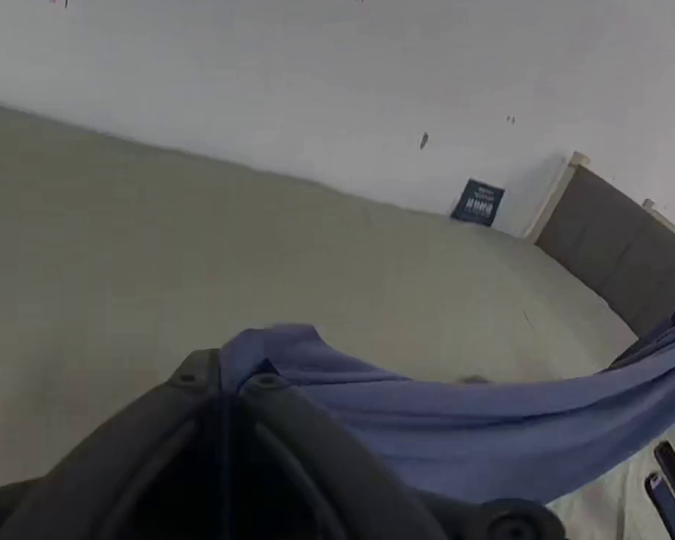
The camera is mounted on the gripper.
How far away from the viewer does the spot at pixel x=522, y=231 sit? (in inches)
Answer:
57.8
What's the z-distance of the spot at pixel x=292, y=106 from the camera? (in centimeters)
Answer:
92.6
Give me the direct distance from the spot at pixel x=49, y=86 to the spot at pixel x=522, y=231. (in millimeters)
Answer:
1551
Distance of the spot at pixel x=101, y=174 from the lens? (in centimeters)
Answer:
62.0
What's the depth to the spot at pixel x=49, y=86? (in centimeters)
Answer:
69.8
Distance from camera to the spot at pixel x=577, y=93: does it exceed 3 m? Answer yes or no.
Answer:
no
